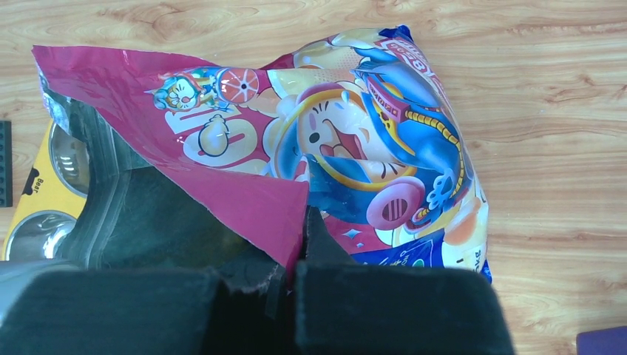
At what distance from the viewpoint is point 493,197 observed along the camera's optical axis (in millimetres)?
383

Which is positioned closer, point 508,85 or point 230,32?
point 508,85

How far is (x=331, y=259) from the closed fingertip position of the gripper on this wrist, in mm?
68

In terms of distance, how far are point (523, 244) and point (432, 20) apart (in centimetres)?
29.4

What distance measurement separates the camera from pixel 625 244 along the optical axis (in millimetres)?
365

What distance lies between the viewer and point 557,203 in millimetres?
373

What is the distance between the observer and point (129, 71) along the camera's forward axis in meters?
0.148

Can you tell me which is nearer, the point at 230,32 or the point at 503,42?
the point at 503,42

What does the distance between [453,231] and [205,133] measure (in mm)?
164

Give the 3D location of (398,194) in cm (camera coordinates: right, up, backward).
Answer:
(4.7, -1.0, -16.7)

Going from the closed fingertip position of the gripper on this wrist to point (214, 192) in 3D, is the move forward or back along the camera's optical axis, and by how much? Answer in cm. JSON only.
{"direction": "back", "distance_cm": 4.4}

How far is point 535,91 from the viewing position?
373mm

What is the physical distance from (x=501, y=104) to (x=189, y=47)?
407mm

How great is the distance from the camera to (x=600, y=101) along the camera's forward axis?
36.5 cm

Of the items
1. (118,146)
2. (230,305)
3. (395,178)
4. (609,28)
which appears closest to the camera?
(230,305)

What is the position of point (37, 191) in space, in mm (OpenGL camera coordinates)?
(-361, -20, -414)

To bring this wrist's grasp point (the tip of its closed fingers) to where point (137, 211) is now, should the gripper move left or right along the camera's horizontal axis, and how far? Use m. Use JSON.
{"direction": "left", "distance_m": 0.070}

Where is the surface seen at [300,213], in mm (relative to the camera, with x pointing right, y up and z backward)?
(-3, -13, -112)

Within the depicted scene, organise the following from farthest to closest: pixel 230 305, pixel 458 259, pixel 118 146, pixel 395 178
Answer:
pixel 458 259, pixel 395 178, pixel 118 146, pixel 230 305

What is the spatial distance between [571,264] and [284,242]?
1.411 ft

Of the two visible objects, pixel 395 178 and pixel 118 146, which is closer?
pixel 118 146

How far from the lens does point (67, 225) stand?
1.350 feet

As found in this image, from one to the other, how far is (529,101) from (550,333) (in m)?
0.279

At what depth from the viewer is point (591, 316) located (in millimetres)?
371

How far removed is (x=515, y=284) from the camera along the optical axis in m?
0.381

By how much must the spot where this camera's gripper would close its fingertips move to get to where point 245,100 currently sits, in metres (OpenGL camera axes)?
(-0.026, 0.055, -0.007)

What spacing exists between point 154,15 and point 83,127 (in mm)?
381
